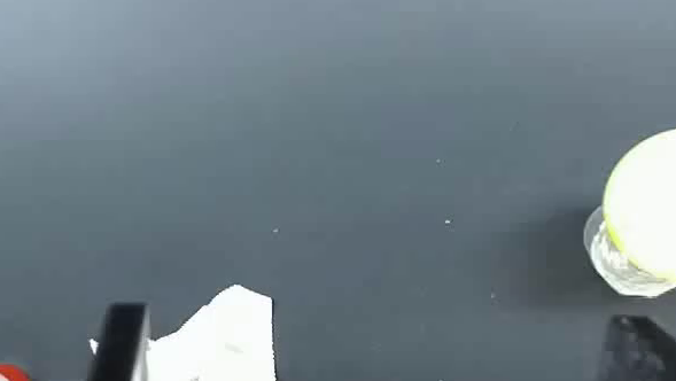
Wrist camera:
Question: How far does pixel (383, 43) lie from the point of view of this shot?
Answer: 59.8 cm

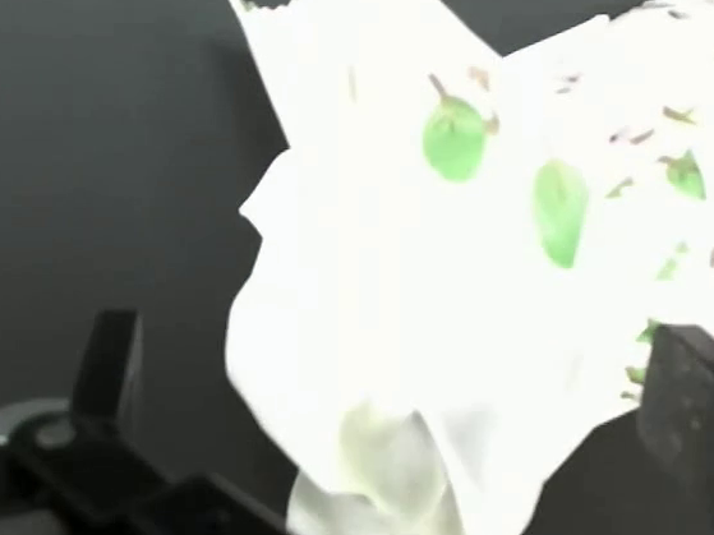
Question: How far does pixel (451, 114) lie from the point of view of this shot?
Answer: 17.6 cm

